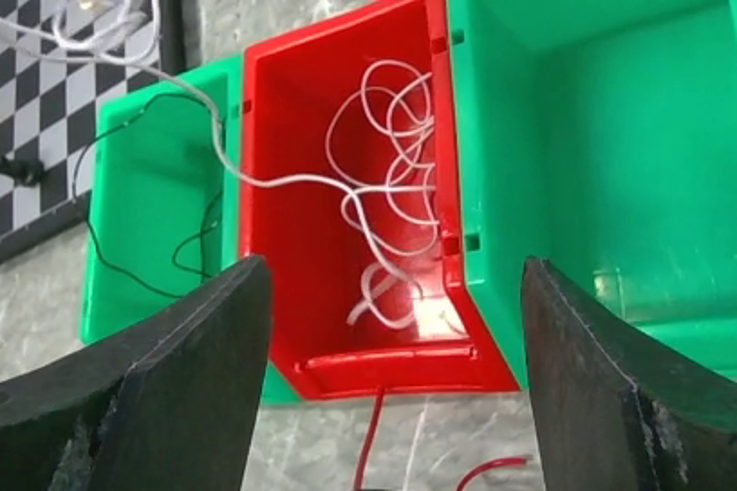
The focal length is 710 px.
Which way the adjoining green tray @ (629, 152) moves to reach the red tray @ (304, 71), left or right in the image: left.
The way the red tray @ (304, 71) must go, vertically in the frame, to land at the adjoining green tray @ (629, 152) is down.
